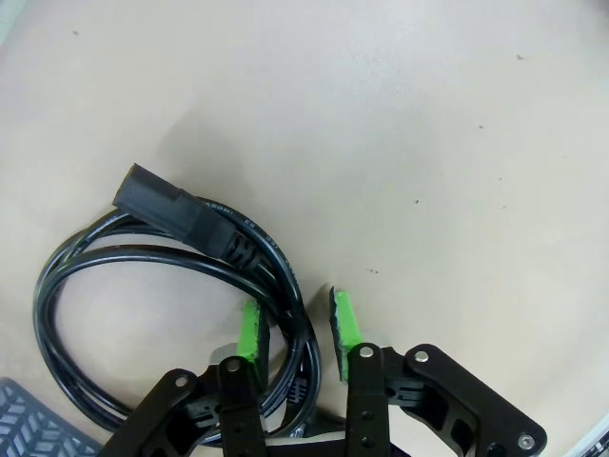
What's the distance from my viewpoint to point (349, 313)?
Approx. 13.2 centimeters
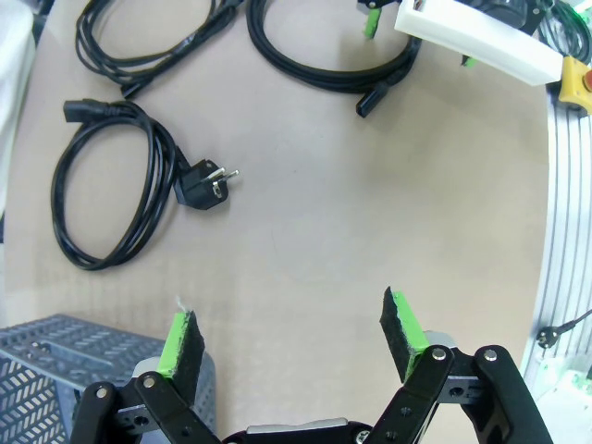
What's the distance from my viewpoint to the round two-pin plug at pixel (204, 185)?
Approx. 25.3 centimeters
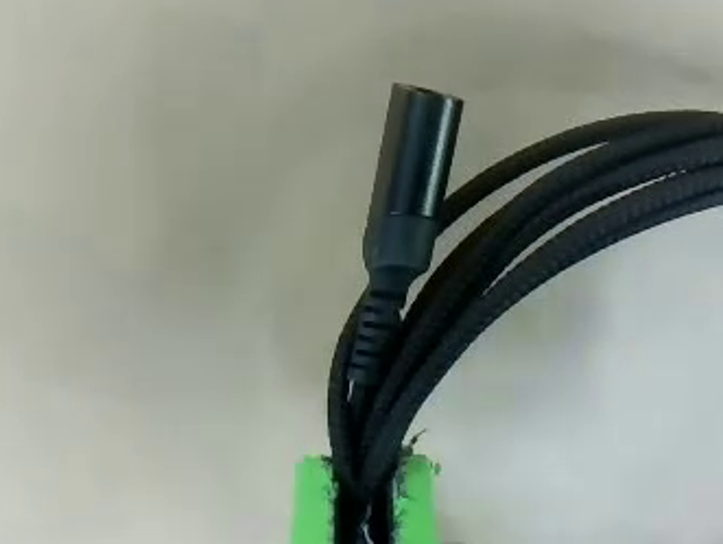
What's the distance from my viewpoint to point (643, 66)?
Approx. 16.1 centimeters
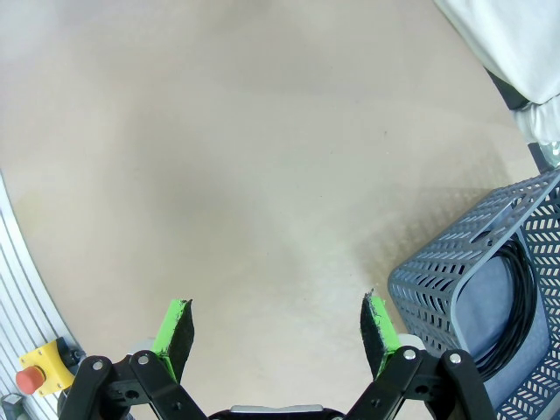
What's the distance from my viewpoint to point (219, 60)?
Approx. 29.6 centimeters
